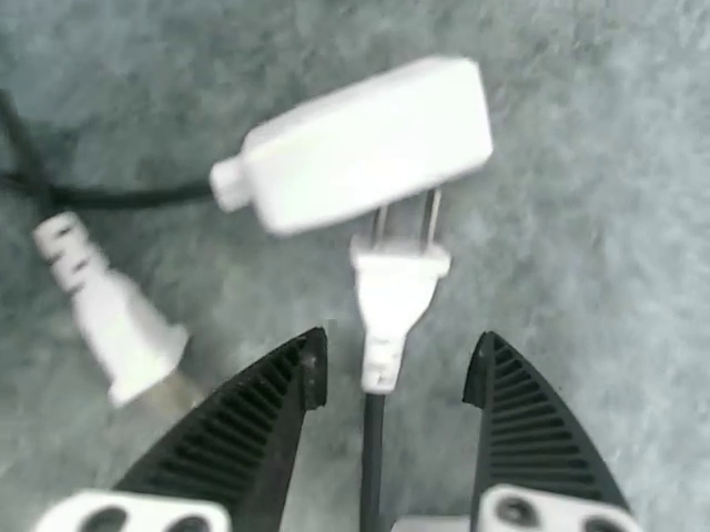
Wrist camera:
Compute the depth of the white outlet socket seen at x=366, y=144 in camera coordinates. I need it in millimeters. Roughly 98 millimeters from the viewpoint.
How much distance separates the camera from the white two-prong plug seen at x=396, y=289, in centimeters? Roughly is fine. 12 centimeters, roughly.
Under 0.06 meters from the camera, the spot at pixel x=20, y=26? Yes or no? No
